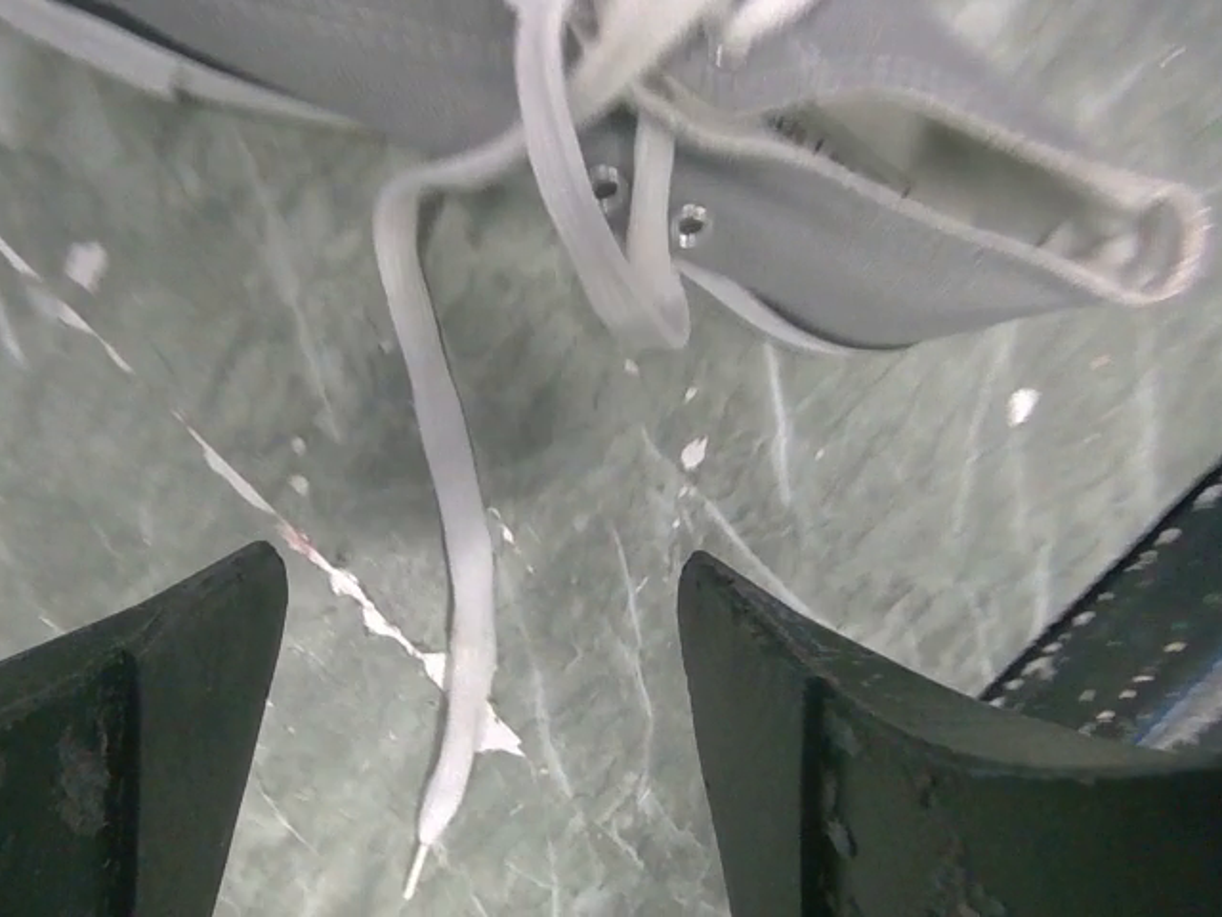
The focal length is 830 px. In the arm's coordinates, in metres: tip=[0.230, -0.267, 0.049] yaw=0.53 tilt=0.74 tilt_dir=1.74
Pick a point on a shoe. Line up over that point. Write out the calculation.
Shoe: pixel (787, 157)
Going straight down, the gripper lands at: (429, 502)
Gap right in the picture ≈ 0.049 m
Gap up in the picture ≈ 0.070 m
Picture right, in the arm's axes = (cos(yaw), sin(yaw)) = (cos(0.53), sin(0.53)) = (0.863, 0.506)
Picture up, in the arm's axes = (-sin(yaw), cos(yaw)) = (-0.506, 0.863)
Move = gap right × picture right + gap up × picture up = 0.049 × (0.863, 0.506) + 0.070 × (-0.506, 0.863) = (0.007, 0.085) m
New position = tip + move = (0.230, -0.267) + (0.007, 0.085) = (0.237, -0.182) m
Length of the move = √(0.007² + 0.085²) = 0.085 m
Lined up before the move (within 0.02 m)? 0.085 ≥ 0.02, so no
